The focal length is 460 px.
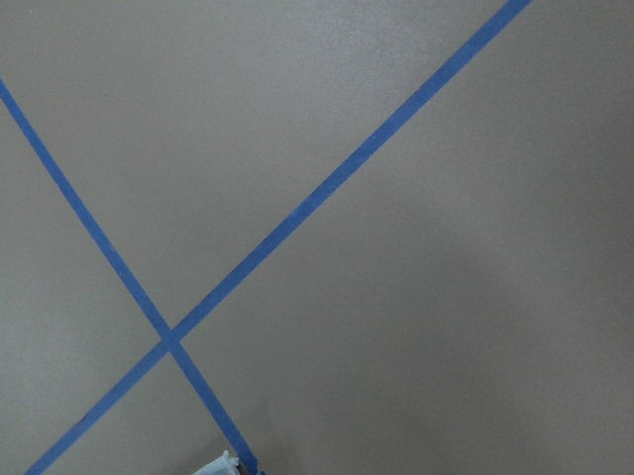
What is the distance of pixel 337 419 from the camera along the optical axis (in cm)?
27.6

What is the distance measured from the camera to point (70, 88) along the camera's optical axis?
37.6 cm

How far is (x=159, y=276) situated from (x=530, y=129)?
0.852 ft

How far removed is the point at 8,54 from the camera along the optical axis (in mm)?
404

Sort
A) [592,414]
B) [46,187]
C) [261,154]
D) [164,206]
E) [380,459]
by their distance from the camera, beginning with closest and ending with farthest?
[592,414], [380,459], [261,154], [164,206], [46,187]

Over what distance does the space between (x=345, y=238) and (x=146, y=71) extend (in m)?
0.208

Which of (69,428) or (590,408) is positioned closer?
(590,408)

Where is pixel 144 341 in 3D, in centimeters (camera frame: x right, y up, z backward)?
(-12.3, -7.6, -32.5)

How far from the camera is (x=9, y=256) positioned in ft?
1.236

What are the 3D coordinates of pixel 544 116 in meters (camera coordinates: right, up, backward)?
(0.129, 0.068, -0.259)

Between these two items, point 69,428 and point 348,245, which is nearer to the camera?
point 348,245

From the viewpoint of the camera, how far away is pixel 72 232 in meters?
0.358

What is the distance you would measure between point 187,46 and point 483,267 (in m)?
0.264

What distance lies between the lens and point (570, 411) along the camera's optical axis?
0.239 metres

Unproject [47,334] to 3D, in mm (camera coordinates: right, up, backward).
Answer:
(-210, -77, -355)

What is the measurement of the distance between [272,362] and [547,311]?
16.5 cm

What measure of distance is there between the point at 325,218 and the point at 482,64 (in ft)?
0.433

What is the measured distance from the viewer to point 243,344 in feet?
0.987

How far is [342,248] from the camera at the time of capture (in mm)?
287

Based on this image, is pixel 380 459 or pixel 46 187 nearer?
pixel 380 459

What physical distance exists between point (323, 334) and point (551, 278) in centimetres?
13.4

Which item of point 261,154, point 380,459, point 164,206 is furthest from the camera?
point 164,206

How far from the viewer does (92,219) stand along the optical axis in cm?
35.3
